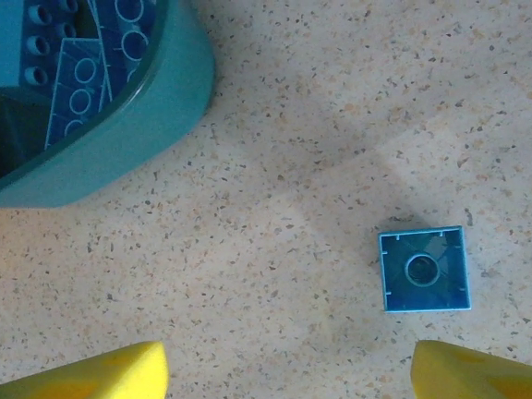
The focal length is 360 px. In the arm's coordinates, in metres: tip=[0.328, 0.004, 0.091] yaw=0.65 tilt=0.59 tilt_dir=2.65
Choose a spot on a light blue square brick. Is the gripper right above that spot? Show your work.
Light blue square brick: at (424, 269)
Spot straight below the gripper: (334, 309)
Gap right in the image ≈ 0.039 m
Gap up in the image ≈ 0.020 m
Image right, in the arm's axes = (cos(yaw), sin(yaw)) = (cos(0.65), sin(0.65)) = (0.796, 0.605)
Image up, in the arm's axes = (-sin(yaw), cos(yaw)) = (-0.605, 0.796)
Move = gap right · image right + gap up · image up = 0.039 · (0.796, 0.605) + 0.020 · (-0.605, 0.796) = (0.019, 0.040) m
New position = tip + move = (0.328, 0.004) + (0.019, 0.040) = (0.347, 0.044) m
Distance to move = √(0.019² + 0.040²) = 0.044 m
Lined up (within 0.02 m)? 0.044 ≥ 0.02, so no
